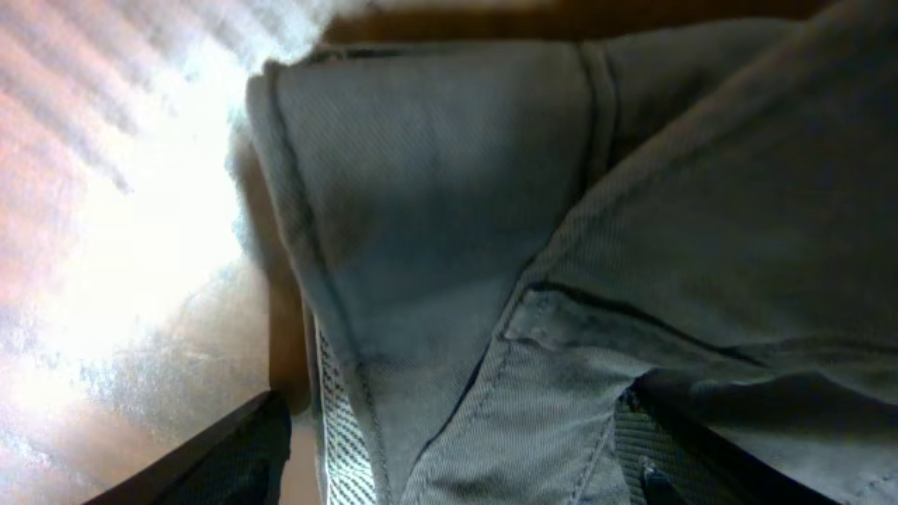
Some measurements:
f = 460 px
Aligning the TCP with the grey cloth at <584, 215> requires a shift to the right.
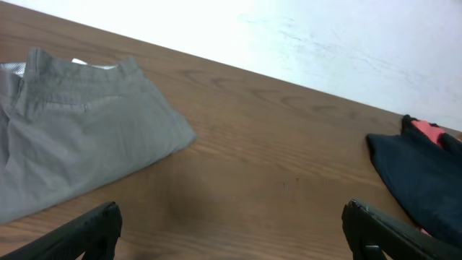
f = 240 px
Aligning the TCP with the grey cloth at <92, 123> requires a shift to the left.
